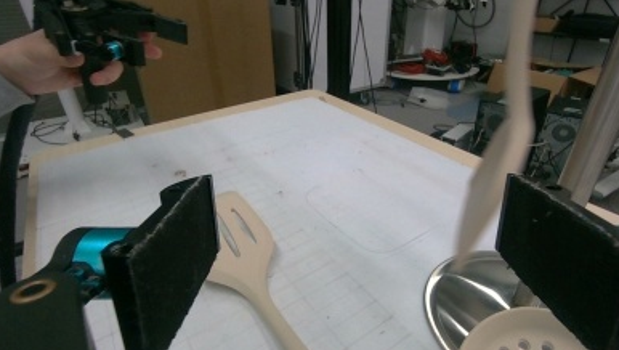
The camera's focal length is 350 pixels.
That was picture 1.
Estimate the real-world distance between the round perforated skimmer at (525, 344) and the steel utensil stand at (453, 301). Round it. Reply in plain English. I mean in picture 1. Best guess: 8cm.
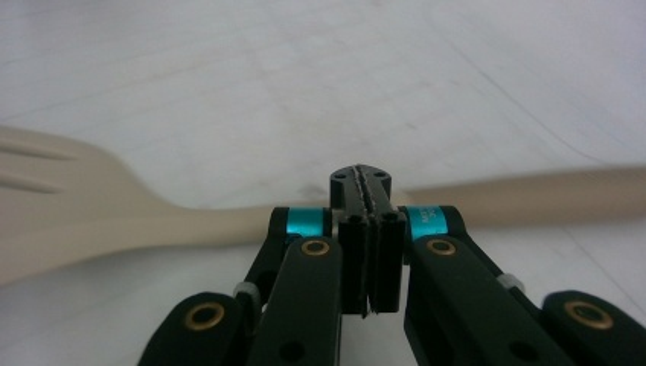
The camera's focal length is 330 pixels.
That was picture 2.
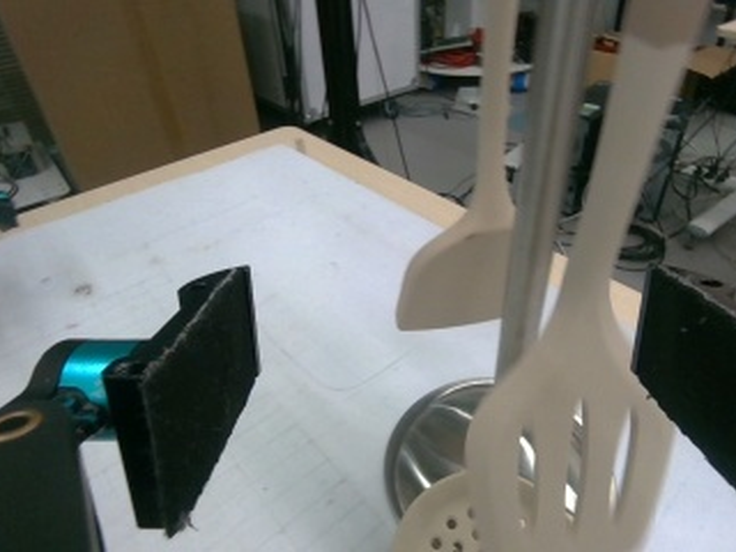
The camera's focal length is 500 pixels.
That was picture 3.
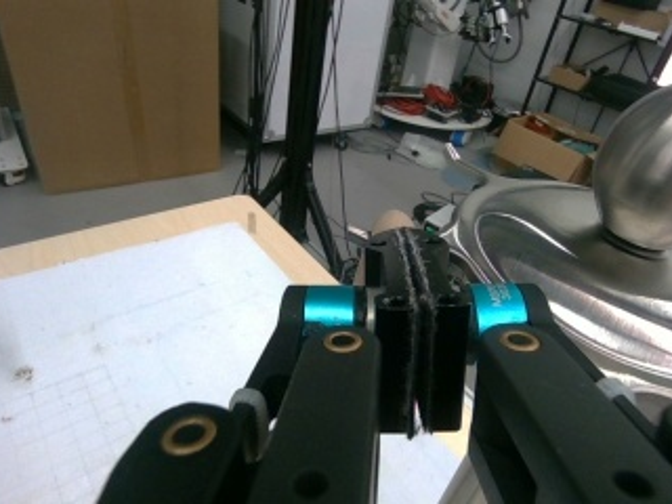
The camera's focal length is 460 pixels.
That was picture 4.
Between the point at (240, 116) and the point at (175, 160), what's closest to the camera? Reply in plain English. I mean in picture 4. It looks like the point at (175, 160) is nearer.
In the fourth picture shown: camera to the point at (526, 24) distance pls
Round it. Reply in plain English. That's 289cm.
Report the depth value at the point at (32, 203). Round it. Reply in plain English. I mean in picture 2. About 12cm.
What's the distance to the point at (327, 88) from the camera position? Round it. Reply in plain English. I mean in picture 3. Roughly 154cm.
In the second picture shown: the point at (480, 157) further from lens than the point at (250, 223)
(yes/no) yes
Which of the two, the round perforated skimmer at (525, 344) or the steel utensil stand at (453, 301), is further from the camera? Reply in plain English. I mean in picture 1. The steel utensil stand, by depth.
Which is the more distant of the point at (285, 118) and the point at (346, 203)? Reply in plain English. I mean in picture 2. The point at (285, 118) is further.
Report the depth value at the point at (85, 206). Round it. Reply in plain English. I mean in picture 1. 44cm.
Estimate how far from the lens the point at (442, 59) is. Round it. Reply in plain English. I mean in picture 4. Its depth is about 289cm.
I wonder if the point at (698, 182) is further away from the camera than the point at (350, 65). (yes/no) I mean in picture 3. yes
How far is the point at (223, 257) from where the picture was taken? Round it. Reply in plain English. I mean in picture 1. 31cm, roughly.
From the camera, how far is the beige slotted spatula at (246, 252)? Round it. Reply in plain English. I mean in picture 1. 32cm, roughly.
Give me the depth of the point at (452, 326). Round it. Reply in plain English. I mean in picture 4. It's roughly 8cm from the lens.
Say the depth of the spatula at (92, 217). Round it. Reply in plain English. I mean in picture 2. Roughly 12cm.
